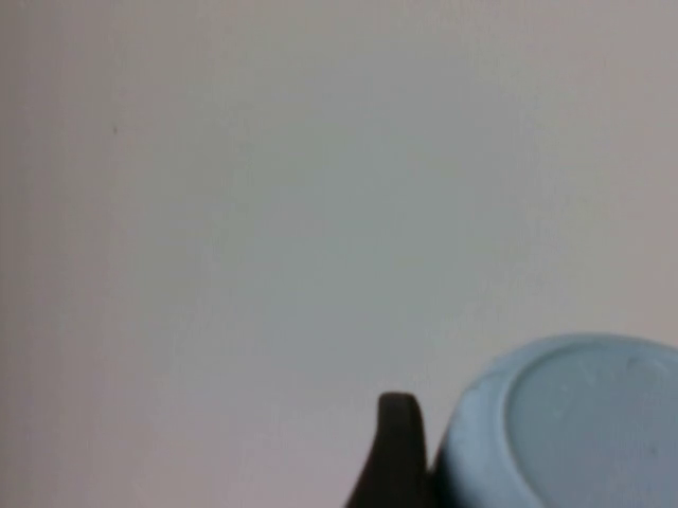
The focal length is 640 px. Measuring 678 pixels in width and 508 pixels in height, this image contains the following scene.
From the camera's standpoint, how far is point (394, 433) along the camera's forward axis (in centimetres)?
9.8

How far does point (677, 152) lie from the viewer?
421mm

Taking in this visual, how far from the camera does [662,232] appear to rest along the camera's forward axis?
1.416ft
